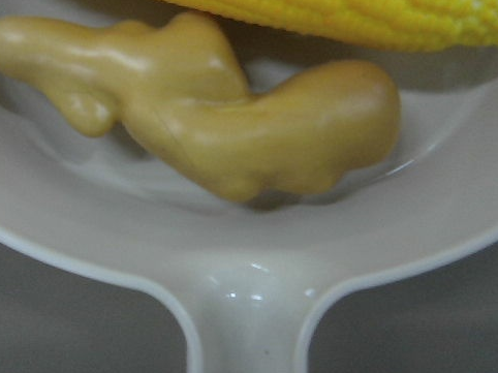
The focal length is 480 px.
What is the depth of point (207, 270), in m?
0.153
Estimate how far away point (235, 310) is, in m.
0.150
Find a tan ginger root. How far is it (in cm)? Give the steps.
Location: (173, 81)
Edge pixels: (168, 163), (210, 19)
Size in the image = √((210 − 168)² + (163 − 19)²) = 150 px
Actual size ≈ 4.8 cm
Distance from the camera = focal length × actual size / size in the image = 480 × 4.8 / 150 = 15.4 cm
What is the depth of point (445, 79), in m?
0.175
